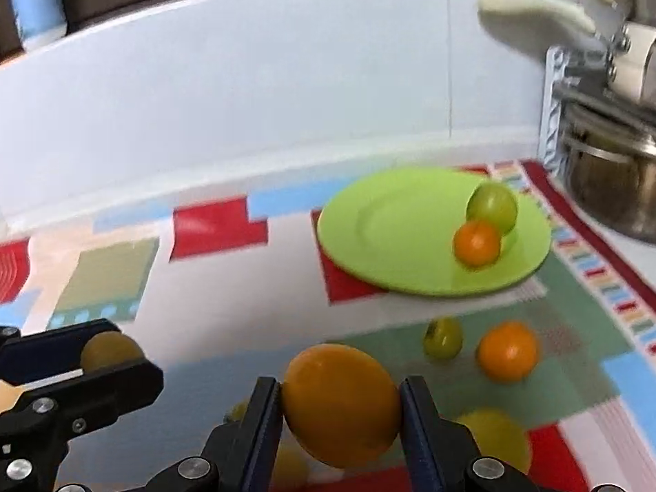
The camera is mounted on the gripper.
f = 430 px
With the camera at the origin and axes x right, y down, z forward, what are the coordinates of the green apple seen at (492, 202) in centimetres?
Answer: (13.8, -6.4, 36.3)
